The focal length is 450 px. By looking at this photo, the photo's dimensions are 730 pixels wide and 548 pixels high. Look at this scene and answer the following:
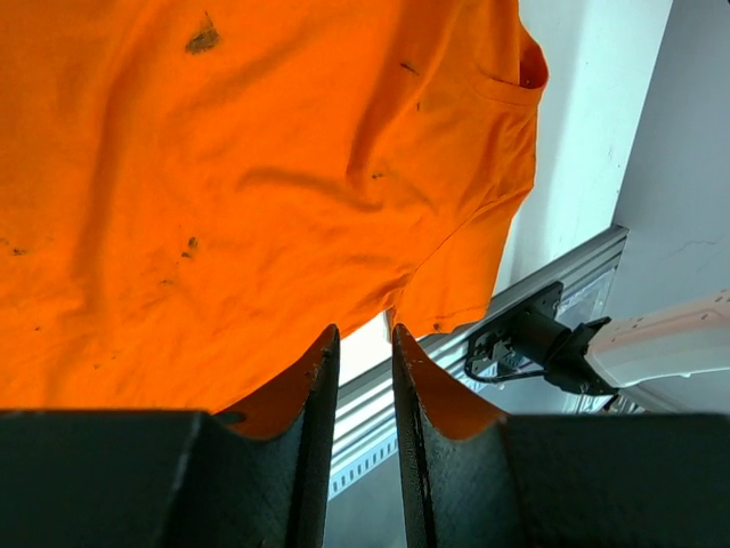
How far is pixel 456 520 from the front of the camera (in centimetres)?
6.1

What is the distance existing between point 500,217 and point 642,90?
313 millimetres

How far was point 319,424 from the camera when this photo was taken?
0.343 ft

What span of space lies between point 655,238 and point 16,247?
0.82 meters

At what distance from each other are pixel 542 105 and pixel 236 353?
38.5cm

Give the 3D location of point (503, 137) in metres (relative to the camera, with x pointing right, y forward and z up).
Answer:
(0.129, 0.424, 0.134)

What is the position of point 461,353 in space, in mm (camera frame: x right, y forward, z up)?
(115, 555, -94)

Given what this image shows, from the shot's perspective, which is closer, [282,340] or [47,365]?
[47,365]

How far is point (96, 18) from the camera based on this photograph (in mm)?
199

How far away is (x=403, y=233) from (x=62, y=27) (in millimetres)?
264

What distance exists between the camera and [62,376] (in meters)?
0.26

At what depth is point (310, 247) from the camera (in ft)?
1.09

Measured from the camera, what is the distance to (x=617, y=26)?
49.2cm

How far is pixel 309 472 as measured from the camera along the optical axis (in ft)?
0.29

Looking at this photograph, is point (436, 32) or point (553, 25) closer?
point (436, 32)

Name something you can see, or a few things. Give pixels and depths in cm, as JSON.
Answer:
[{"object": "orange cloth", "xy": [251, 171], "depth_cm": 27.8}]

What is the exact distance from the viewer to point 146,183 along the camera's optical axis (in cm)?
24.0
